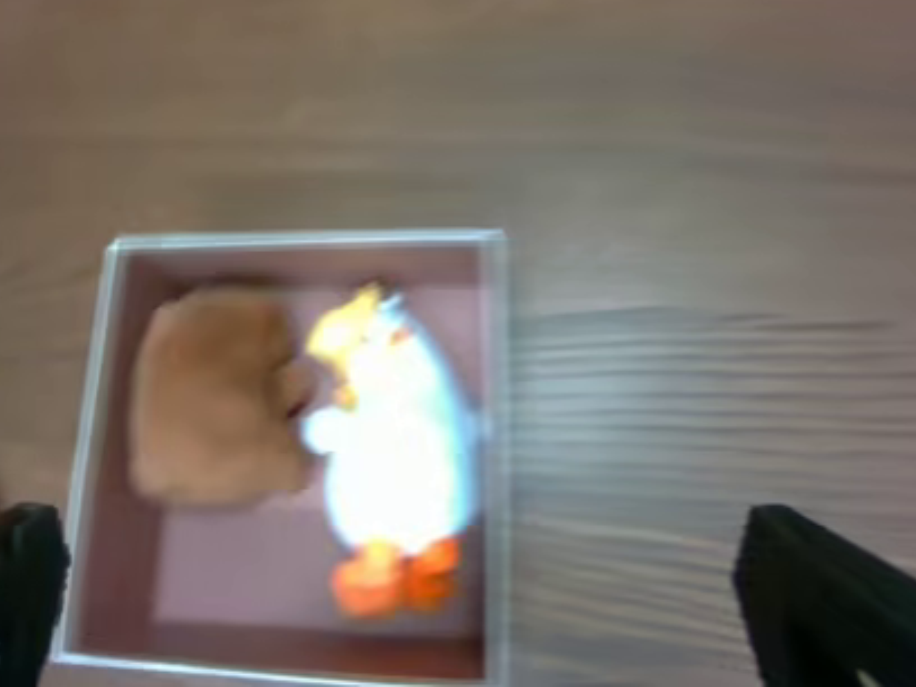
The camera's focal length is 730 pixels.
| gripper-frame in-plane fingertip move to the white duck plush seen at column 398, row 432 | 0.3 centimetres right, 12.9 centimetres down |
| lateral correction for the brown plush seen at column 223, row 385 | left |
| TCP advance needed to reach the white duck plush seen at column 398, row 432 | 20.0 centimetres |
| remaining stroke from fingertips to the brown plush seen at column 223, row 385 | 21.7 centimetres |
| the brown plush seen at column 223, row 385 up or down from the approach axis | down |
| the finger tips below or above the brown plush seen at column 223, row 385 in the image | below |
